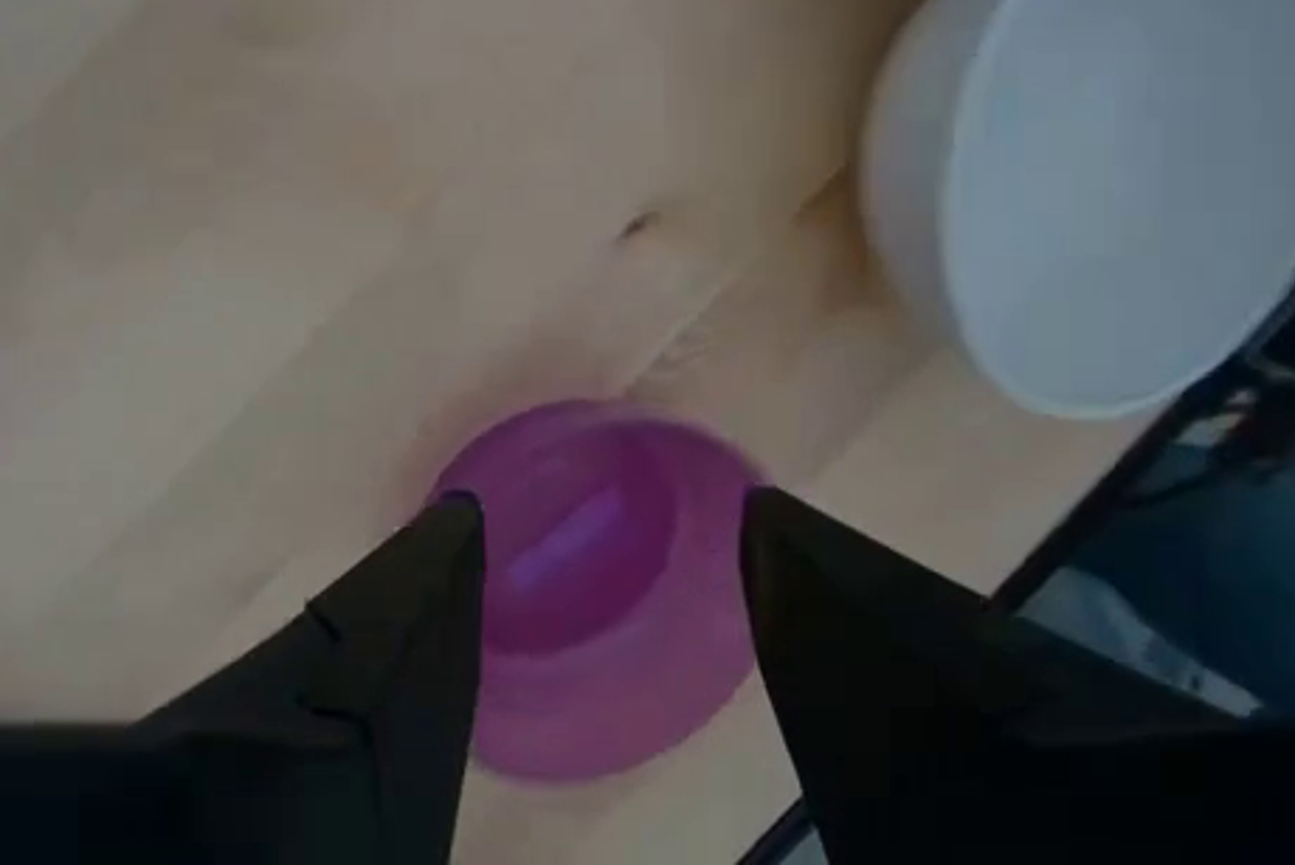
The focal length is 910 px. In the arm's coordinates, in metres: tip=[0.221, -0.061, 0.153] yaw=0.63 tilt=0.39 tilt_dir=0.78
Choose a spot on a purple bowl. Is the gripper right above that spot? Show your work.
Purple bowl: pixel (586, 626)
Spot straight below the gripper: (361, 283)
Error right in the picture ≈ 0.067 m
Error up in the picture ≈ -0.121 m
Picture right, in the arm's axes = (cos(yaw), sin(yaw)) = (cos(0.63), sin(0.63)) = (0.808, 0.589)
Picture up, in the arm's axes = (-sin(yaw), cos(yaw)) = (-0.589, 0.808)
Move = error right × picture right + error up × picture up = 0.067 × (0.808, 0.589) + (-0.121) × (-0.589, 0.808) = (0.125, -0.058) m
Target = tip + move = (0.221, -0.061) + (0.125, -0.058) = (0.346, -0.119) m
Length of the move = √(0.125² + (-0.058)²) = 0.138 m
Lined up (within 0.02 m)? 0.138 ≥ 0.02, so no
